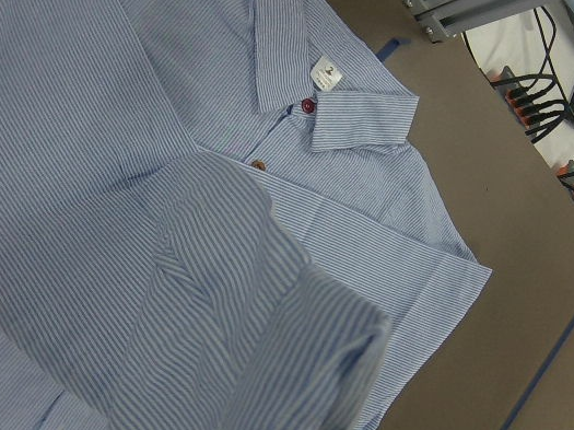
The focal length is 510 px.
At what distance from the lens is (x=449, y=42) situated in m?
0.497

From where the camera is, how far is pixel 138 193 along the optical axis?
383mm

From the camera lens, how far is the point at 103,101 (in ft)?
1.207

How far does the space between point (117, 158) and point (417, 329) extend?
0.316m

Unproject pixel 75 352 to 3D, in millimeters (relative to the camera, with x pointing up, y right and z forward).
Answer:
(-101, -154, 370)

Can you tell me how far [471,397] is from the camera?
548 millimetres

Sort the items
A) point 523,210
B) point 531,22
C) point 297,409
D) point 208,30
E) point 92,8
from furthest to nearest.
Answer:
1. point 531,22
2. point 523,210
3. point 208,30
4. point 92,8
5. point 297,409

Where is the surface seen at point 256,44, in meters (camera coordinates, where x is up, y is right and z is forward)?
(0.138, -0.025, 0.411)

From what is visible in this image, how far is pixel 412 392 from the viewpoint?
1.687 feet

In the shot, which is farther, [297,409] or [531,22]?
[531,22]

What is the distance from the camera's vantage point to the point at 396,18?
0.469 metres

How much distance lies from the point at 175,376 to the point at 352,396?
0.409ft

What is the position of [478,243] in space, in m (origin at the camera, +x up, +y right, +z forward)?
(-0.030, 0.200, 0.535)

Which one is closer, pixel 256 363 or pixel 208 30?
pixel 256 363

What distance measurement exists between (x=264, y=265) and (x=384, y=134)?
264 millimetres

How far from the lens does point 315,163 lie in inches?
17.43

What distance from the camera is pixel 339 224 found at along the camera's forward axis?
46.0 cm

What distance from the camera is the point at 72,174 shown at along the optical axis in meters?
0.362

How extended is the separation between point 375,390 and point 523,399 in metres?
0.218

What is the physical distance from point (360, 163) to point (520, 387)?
33.2cm

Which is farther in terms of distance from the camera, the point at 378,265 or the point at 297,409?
the point at 378,265

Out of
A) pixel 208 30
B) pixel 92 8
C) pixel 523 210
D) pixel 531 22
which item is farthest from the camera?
pixel 531 22

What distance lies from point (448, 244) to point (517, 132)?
14.7 centimetres
